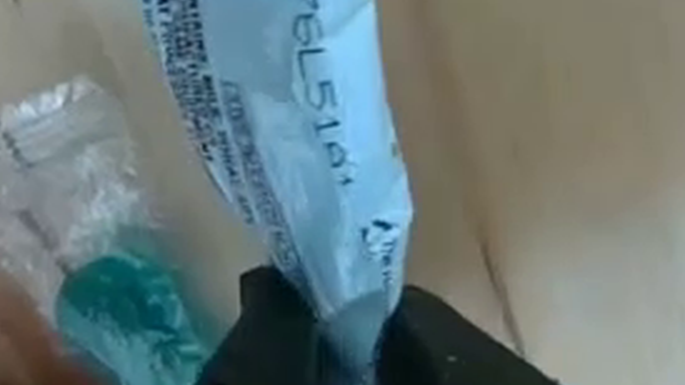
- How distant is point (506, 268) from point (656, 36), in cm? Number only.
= 3.3
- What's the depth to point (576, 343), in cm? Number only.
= 10.7
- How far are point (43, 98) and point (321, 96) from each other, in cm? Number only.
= 4.3
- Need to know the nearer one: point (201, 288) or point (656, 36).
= point (656, 36)
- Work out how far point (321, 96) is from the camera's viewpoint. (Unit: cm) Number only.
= 8.3
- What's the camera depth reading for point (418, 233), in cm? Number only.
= 10.4
